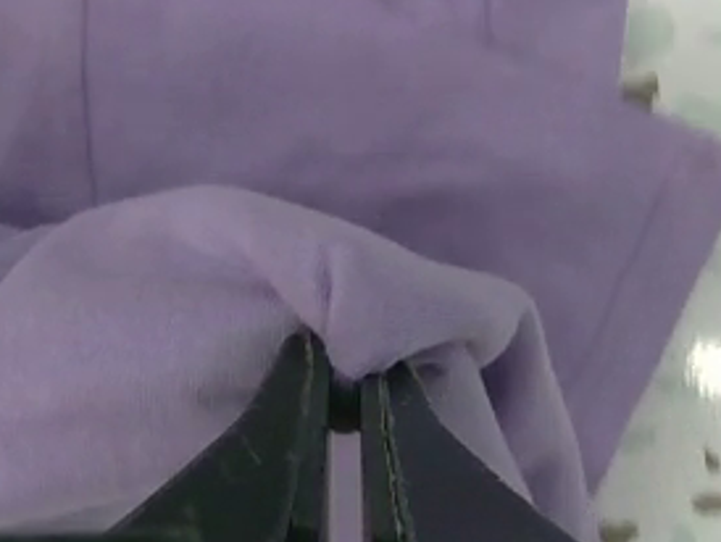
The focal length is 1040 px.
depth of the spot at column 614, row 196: 267 millimeters
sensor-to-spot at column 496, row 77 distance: 263 millimeters
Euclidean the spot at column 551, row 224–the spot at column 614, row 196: 18 millimeters
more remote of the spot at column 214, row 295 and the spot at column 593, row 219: The spot at column 593, row 219
